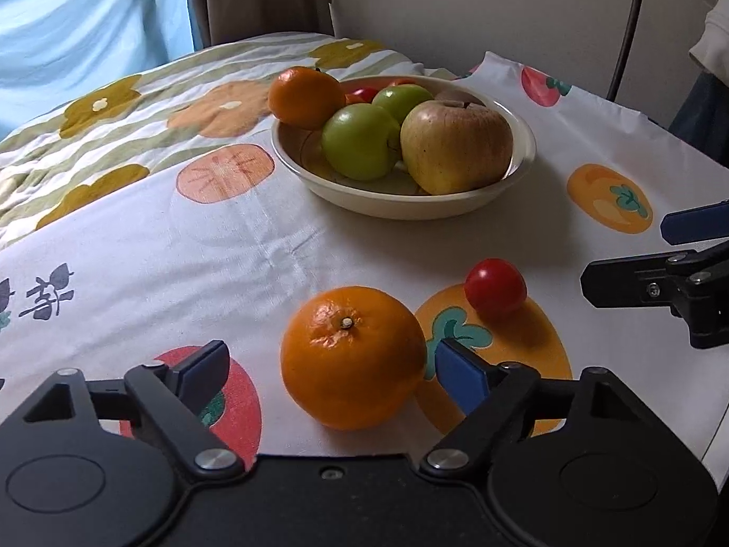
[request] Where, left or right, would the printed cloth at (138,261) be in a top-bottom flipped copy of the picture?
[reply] Left
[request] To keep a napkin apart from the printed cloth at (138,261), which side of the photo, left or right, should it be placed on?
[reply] Right
